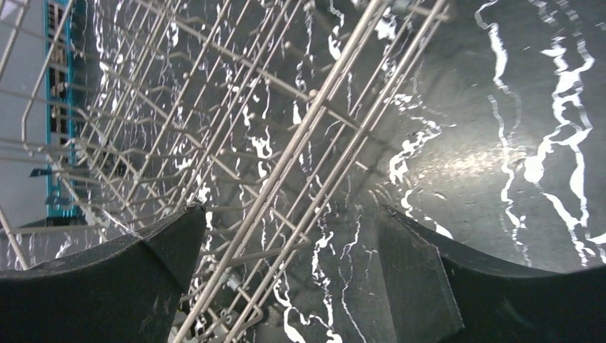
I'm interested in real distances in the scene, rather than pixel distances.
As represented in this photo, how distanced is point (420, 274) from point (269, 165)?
281 mm

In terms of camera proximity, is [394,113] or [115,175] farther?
[115,175]

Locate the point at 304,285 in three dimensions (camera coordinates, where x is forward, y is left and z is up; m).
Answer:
(0.326, -0.001, -0.117)

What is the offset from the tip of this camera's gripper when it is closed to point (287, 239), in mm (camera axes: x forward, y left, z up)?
(191, 10, -53)

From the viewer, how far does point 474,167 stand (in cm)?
26.4

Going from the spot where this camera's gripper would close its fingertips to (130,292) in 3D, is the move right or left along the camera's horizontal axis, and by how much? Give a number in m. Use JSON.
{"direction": "left", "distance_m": 0.040}

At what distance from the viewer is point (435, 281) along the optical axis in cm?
8.3

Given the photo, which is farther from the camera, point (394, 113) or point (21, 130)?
point (21, 130)

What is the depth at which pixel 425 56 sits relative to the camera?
29.0 cm

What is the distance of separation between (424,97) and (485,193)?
10.1cm

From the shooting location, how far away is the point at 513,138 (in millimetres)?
253

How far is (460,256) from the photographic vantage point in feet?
0.276

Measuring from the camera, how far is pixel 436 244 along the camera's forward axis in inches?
3.66

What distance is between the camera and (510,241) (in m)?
0.248

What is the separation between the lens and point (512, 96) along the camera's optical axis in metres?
0.256

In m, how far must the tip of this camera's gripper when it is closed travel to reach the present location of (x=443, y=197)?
0.181

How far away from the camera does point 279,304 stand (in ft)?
1.109

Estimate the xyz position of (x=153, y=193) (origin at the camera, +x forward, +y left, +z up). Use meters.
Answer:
(0.444, 0.216, -0.027)

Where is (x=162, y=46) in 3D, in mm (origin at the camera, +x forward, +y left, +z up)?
(466, 214, 194)

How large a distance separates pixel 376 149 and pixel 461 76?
0.099m

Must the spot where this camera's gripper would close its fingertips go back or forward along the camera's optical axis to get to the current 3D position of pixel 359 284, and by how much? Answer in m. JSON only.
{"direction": "forward", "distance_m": 0.152}

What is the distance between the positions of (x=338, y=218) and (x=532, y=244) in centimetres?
16.4

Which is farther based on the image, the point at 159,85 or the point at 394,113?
the point at 159,85

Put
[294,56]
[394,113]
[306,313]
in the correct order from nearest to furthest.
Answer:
[394,113]
[306,313]
[294,56]

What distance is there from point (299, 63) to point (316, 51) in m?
0.024

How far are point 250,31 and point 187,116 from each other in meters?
0.142

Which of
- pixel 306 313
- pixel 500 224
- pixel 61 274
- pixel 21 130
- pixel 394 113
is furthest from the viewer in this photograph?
pixel 21 130
